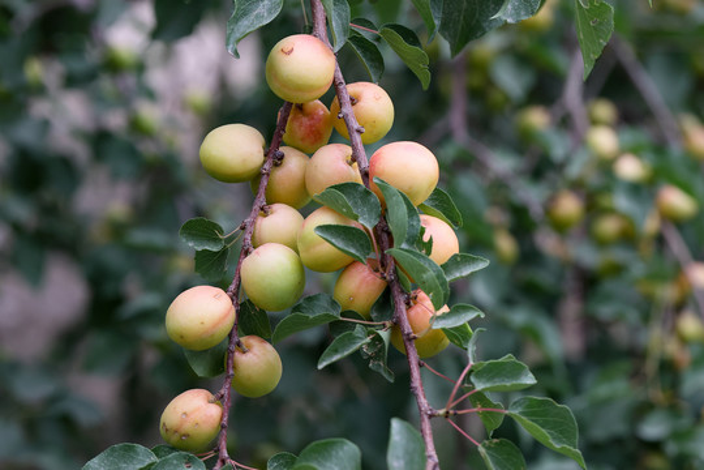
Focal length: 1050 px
the spot at (211, 336) to the cluster of apricot at (293, 230) straight line: 7.7 centimetres
the unripe green apricot at (300, 68) to the spot at (223, 307) dist: 13.9 centimetres
the unripe green apricot at (300, 68) depth value: 58.1 centimetres
sensor-to-cluster of apricot at (293, 230) distance: 59.9 centimetres
the spot at (359, 282) depth: 58.1 centimetres
the green leaf at (399, 216) depth (from camera): 54.5 centimetres
the spot at (214, 327) depth value: 57.3 centimetres
